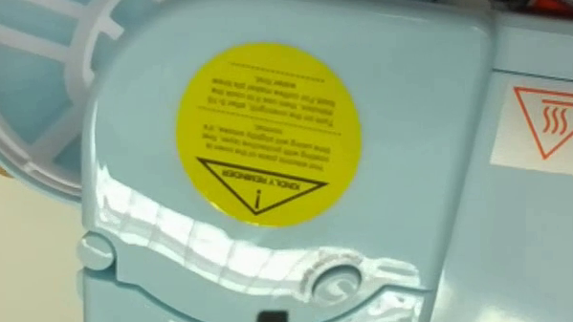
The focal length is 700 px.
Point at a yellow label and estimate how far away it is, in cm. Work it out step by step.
Location: (270, 135)
Edge pixels: (175, 135), (361, 135)
Apparent size = 361 - 175 = 186 px
Physical size ≈ 6.5 cm
Depth = focal length * physical size / apparent size = 700 * 6.5 / 186 = 24.5 cm
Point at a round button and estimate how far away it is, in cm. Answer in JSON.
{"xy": [338, 283], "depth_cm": 26.4}
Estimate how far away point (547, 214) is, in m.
0.247
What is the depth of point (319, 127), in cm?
23.8
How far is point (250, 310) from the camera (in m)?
0.275
